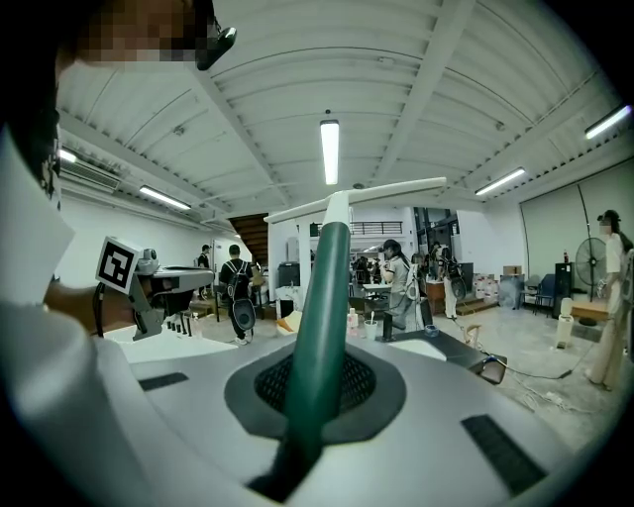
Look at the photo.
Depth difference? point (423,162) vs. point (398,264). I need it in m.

0.31 meters

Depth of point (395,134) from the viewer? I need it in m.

1.44 meters

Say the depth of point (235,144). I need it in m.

1.61 meters

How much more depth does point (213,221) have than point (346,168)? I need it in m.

1.76 meters

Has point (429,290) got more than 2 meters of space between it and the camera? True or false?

true

